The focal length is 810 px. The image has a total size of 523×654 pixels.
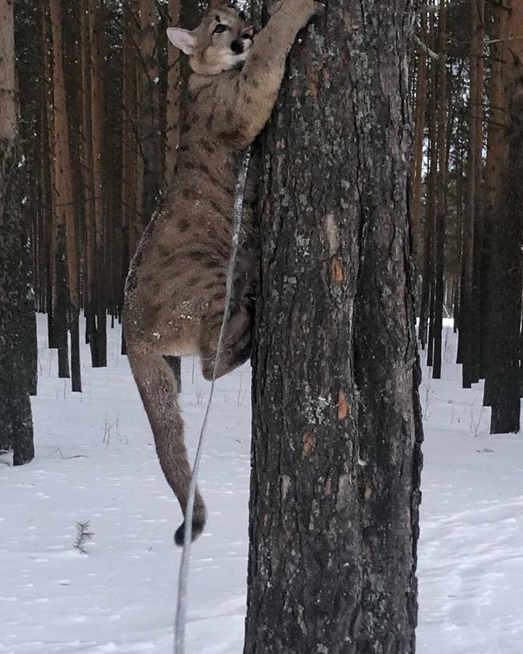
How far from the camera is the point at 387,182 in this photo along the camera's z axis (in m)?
2.70

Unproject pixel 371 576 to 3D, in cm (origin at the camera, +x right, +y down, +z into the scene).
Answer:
(37, 85, 268)

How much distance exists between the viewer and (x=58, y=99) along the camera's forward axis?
16.7 m

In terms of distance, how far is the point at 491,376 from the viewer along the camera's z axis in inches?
459

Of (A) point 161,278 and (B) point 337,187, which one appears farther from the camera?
(A) point 161,278

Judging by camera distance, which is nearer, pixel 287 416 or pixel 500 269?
pixel 287 416

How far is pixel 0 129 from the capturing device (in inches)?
378

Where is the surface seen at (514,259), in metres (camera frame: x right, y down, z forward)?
(3.53, -0.92, 11.42)

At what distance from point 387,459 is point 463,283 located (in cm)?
1862

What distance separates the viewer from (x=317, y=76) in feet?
8.79

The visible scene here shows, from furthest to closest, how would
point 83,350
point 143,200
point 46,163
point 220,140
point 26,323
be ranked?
1. point 46,163
2. point 83,350
3. point 143,200
4. point 26,323
5. point 220,140

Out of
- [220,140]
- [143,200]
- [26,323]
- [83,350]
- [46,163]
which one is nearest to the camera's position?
[220,140]

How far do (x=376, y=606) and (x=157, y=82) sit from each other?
12326mm

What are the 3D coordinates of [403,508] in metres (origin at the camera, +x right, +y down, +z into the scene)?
(0.49, 0.62, 2.73)

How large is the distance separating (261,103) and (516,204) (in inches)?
370

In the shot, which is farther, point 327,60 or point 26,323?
point 26,323

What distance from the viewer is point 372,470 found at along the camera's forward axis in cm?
270

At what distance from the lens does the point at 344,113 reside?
2660 mm

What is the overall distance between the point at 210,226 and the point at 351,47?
83 centimetres

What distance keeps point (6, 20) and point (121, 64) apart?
18618 millimetres

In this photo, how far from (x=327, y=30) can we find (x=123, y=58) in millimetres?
20458

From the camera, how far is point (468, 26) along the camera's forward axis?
744 inches

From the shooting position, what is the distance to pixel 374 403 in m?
2.71
